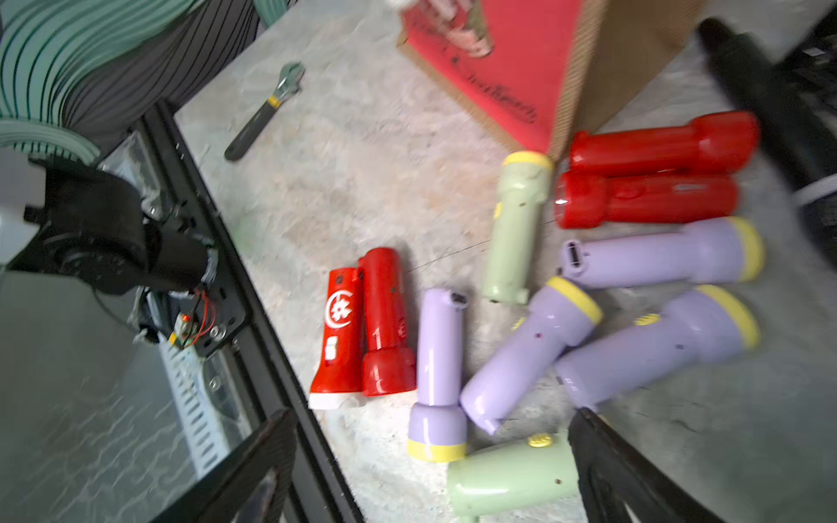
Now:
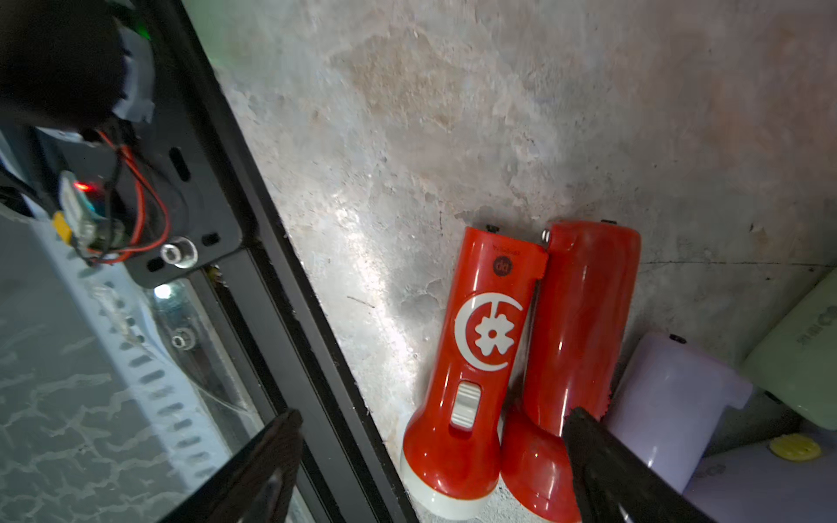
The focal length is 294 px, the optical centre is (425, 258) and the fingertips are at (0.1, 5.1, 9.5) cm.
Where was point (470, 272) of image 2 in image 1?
[329, 288]
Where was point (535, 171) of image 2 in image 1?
[364, 245]
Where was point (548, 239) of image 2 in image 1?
[359, 265]
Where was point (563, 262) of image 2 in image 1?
[366, 271]
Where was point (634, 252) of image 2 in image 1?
[394, 254]
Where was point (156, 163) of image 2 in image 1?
[214, 296]
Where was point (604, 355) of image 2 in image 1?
[387, 301]
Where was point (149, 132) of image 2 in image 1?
[212, 285]
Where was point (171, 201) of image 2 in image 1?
[217, 310]
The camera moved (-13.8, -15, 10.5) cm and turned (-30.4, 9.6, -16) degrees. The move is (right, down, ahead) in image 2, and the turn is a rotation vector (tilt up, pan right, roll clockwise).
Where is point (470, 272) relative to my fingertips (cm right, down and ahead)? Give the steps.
Same point in image 1: (329, 288)
Lens distortion: small
With the camera's turn undone = (329, 288) rotated by (30.4, -9.6, 16) degrees = (273, 77)
Disparity in x = 273 - 470 = -197 px
Pixels from centre = 273 - 425 = -152 px
Depth = (focal length * move right - pixels from centre * move ahead) / disparity = (294 * (-13.8) - (-152) * 10.5) / (-197) = (-4057.2 - (-1596)) / (-197) = -2461.2 / (-197) = 12.5 cm
Right of the camera = (x - centre x) * depth / focal length = (470 - 425) * 12.5 / 294 = 1.9 cm
Down from the camera = (y - centre y) * depth / focal length = (272 - 258) * 12.5 / 294 = 0.6 cm
From the fingertips = (right, down, depth) - fingertips = (1.9, 0.6, 12.5) - (0.1, 5.1, 9.5) = (1.8, -4.5, 3.0) cm
Would closing now pinch that exact spot? no
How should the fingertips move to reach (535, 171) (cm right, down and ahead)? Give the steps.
Same point in image 1: (364, 245)
Lens distortion: small
With the camera's turn undone = (364, 245) rotated by (30.4, -9.6, 16) degrees = (324, 32)
Disparity in x = 324 - 535 = -211 px
Pixels from centre = 324 - 425 = -101 px
Depth = (focal length * move right - pixels from centre * move ahead) / disparity = (294 * (-13.8) - (-101) * 10.5) / (-211) = (-4057.2 - (-1060.5)) / (-211) = -2996.7 / (-211) = 14.2 cm
Right of the camera: about 5.3 cm
Down from the camera: about -3.9 cm
From the fingertips = (right, down, depth) - fingertips = (5.3, -3.9, 14.2) - (0.1, 5.1, 9.5) = (5.2, -9.0, 4.7) cm
Would closing now pinch that exact spot? no
